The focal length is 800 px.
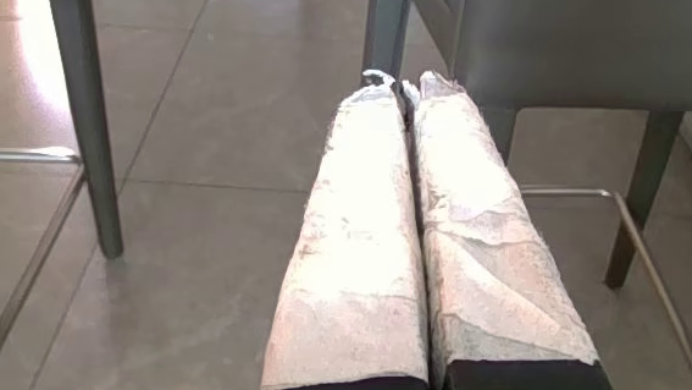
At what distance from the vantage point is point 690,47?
0.494 metres

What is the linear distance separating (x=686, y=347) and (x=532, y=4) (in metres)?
0.583

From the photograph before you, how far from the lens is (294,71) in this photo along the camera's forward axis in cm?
165.3

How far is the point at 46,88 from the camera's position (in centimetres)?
152.7

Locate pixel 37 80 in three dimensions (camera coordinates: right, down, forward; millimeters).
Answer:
(-614, -229, 1549)

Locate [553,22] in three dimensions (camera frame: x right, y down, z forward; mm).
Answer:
(126, -105, 477)

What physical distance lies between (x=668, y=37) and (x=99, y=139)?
2.408 feet

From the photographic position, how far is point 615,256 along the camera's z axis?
3.710 ft

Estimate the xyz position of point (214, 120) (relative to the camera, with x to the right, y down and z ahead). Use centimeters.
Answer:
(-24.7, -14.1, 147.6)

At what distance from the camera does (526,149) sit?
1469 mm

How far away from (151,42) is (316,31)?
379mm

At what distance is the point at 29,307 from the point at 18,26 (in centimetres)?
93.0

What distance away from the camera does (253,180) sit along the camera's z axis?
1330 millimetres

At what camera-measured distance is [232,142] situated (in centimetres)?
141.7

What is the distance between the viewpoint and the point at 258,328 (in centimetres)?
105.5

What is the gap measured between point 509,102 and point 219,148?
953mm

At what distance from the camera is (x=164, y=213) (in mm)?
1240
